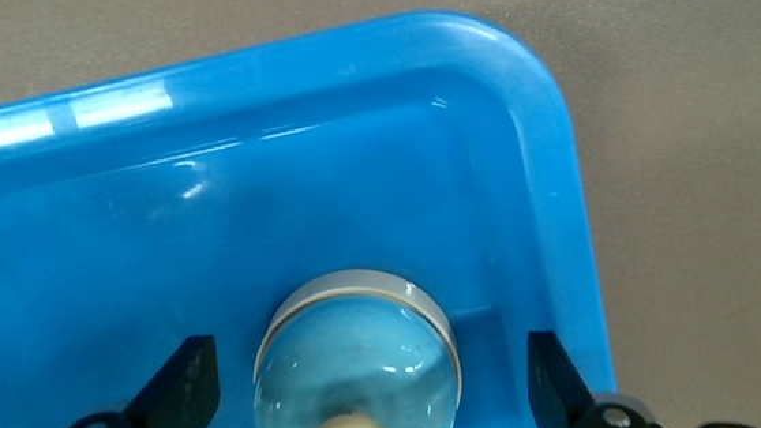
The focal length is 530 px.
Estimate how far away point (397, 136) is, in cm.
16.0
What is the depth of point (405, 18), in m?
0.125
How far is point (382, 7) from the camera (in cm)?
15.7
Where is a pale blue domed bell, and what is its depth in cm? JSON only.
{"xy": [359, 372], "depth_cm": 13.9}
